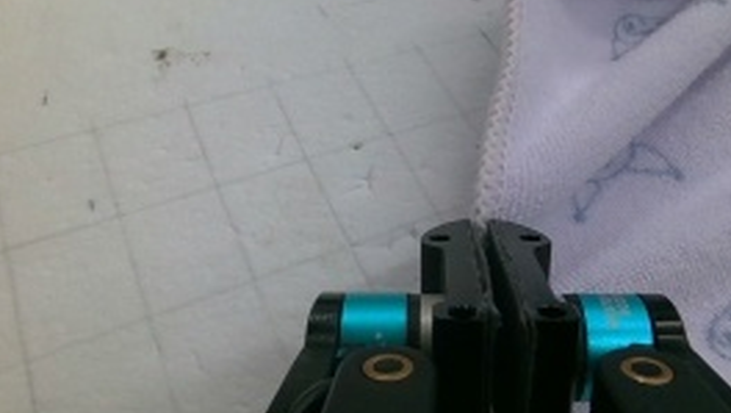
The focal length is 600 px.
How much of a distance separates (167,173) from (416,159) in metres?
0.053

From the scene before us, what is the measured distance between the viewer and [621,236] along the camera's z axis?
114mm

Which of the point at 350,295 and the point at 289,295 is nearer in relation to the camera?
the point at 350,295

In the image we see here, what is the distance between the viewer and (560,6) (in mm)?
168

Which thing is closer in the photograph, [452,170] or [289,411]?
[289,411]

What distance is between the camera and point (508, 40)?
15.3 cm

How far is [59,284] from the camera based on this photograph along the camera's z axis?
114mm

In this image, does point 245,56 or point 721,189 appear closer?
point 721,189

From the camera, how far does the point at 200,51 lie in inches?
5.99

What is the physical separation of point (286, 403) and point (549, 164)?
76 millimetres

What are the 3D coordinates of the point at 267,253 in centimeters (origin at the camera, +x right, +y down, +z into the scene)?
(-1.9, 0.9, 12.0)

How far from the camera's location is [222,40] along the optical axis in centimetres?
15.5

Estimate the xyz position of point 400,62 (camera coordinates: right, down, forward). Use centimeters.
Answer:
(0.9, -3.6, 15.5)

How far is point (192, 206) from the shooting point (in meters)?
0.126

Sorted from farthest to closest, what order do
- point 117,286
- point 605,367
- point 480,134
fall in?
point 480,134 > point 117,286 > point 605,367

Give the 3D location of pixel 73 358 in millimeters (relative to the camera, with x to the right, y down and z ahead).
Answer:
(-50, 26, 106)

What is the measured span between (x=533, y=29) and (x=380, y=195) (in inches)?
2.70

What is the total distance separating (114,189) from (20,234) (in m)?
0.018

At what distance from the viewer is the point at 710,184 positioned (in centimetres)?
12.9

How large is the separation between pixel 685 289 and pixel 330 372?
0.229 feet

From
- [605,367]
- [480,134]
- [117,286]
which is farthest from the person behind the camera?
[480,134]

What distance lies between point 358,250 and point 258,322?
0.95 inches

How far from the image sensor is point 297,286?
11.6cm
